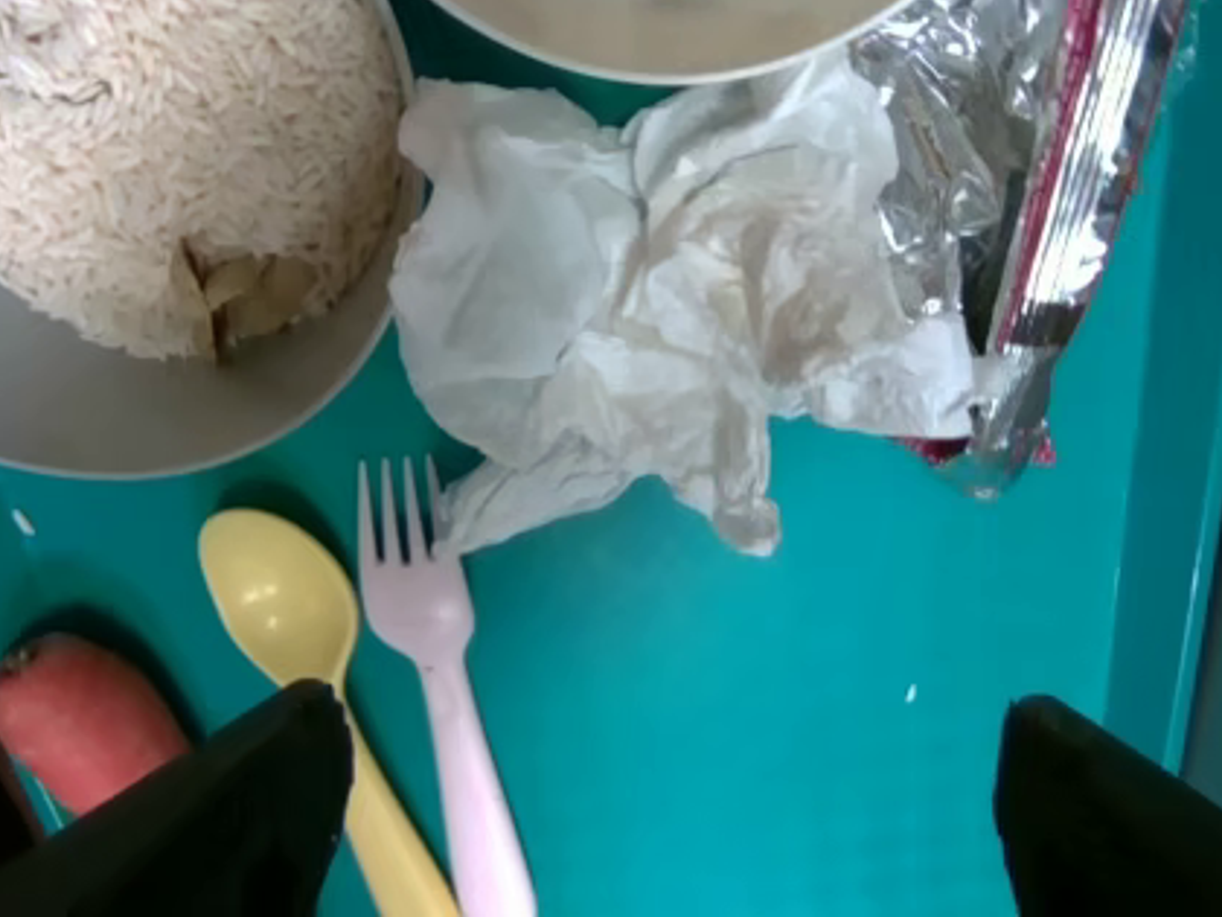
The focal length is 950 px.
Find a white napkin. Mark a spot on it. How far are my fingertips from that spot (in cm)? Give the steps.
Where the fingertips would meet: at (666, 730), depth ≈ 9.5 cm
White napkin: at (644, 292), depth ≈ 18.1 cm
Ahead = object depth - fingertip depth = 18.1 - 9.5 = 8.6 cm
Right of the fingertips ≈ -0.5 cm
Down from the fingertips ≈ -5.3 cm
Total distance = sqrt(ahead^2 + right^2 + down^2) = sqrt(8.6^2 + (-0.5)^2 + (-5.3)^2) = 10.1 cm
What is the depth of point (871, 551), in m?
0.243
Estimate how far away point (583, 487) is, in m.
0.209
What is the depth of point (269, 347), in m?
0.191
